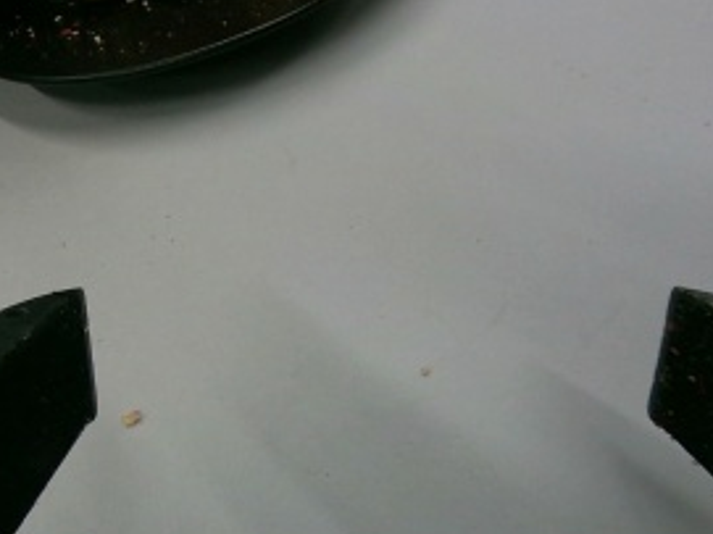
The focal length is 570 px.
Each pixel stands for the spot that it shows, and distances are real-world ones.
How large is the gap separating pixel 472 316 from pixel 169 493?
0.077 m

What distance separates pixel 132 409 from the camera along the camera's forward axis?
13.2 cm

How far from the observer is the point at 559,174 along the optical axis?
0.154 metres

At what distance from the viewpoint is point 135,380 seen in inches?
5.37

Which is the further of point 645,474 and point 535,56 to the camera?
point 535,56

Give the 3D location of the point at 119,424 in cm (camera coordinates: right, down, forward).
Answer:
(-5.5, 3.7, 13.0)

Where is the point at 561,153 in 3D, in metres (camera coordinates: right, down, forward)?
(0.055, -0.031, 0.158)

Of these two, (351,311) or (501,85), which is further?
(501,85)

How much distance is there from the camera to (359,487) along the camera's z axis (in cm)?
11.5

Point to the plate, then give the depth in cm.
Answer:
[196, 27], 19.8 cm

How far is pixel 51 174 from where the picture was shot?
0.186 meters

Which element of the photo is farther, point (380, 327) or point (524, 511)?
point (380, 327)

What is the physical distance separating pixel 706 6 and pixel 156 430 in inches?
8.00

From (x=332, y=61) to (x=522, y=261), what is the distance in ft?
0.339

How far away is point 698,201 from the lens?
14.3cm

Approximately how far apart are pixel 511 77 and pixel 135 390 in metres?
0.142

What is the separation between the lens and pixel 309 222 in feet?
0.515

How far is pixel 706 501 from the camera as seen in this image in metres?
0.106
